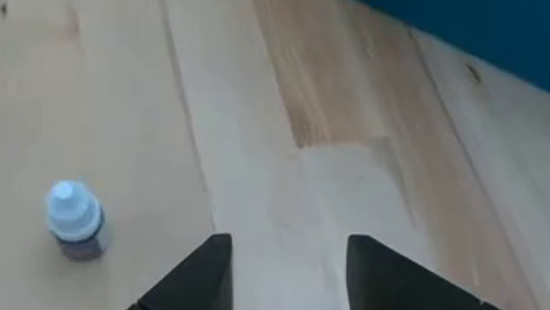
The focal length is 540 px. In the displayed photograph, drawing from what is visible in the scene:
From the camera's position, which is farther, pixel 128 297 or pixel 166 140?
pixel 166 140

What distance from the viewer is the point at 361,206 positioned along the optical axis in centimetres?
23.2

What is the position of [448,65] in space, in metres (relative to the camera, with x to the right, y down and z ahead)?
(0.086, -0.045, 0.278)

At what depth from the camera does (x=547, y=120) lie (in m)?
0.272

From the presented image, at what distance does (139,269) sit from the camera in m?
0.202

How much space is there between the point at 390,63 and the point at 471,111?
0.045 m

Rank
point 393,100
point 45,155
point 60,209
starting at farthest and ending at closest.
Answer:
point 393,100 → point 45,155 → point 60,209

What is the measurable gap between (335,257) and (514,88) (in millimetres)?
135

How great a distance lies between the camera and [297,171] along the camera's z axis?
23.4 cm

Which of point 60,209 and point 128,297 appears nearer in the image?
point 60,209

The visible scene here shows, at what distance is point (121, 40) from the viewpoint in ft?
0.825

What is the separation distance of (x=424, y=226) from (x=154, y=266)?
113 millimetres

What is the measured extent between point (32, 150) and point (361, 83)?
15.3 cm

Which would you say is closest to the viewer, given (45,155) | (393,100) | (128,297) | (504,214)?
(128,297)

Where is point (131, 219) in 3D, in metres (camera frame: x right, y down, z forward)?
(-0.057, 0.026, 0.211)

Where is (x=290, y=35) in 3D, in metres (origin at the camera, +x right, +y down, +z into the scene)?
(0.007, -0.059, 0.271)

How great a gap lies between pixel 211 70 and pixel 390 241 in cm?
11.1

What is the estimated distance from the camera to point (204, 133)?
0.235m

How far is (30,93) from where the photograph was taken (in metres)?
0.230

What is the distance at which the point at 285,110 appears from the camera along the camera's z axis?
0.249m

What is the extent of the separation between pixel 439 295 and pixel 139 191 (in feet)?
0.524

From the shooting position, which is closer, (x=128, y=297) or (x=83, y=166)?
(x=128, y=297)

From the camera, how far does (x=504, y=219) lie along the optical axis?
24.1 cm
